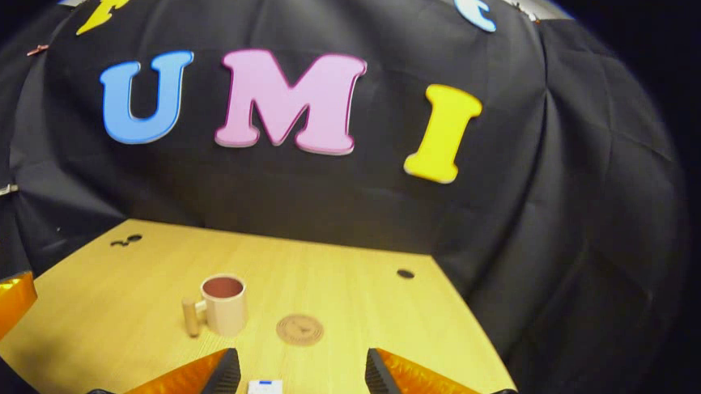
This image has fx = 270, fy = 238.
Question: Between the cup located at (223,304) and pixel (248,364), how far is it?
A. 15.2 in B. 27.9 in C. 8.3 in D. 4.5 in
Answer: D.

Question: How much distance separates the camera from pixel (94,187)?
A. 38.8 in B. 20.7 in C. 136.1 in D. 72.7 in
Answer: B.

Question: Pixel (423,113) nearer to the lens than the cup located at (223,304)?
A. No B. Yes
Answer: A.

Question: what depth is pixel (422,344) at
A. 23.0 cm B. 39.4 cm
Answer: B.

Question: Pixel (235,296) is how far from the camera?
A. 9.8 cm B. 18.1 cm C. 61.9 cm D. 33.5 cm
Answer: D.

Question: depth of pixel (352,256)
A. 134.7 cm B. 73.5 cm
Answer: B.

